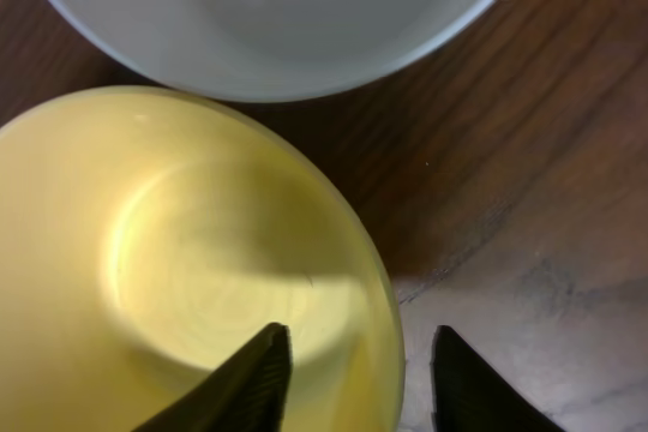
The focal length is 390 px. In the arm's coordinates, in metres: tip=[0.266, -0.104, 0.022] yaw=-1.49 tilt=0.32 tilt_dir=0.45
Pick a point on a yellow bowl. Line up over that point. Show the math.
Yellow bowl: pixel (172, 235)
Going straight down, the gripper lands at: (366, 316)
Error right in the picture ≈ -0.067 m
Error up in the picture ≈ 0.023 m
Picture right, in the arm's axes = (cos(yaw), sin(yaw)) = (cos(-1.49), sin(-1.49)) = (0.081, -0.997)
Picture up, in the arm's axes = (-sin(yaw), cos(yaw)) = (0.997, 0.081)
Move = error right * picture right + error up * picture up = -0.067 * (0.081, -0.997) + 0.023 * (0.997, 0.081) = (0.018, 0.069) m
New position = tip + move = (0.266, -0.104) + (0.018, 0.069) = (0.284, -0.035) m
Distance to move = sqrt(0.018^2 + 0.069^2) = 0.071 m
Lined up already (within 0.02 m)? 0.071 >= 0.02, so no
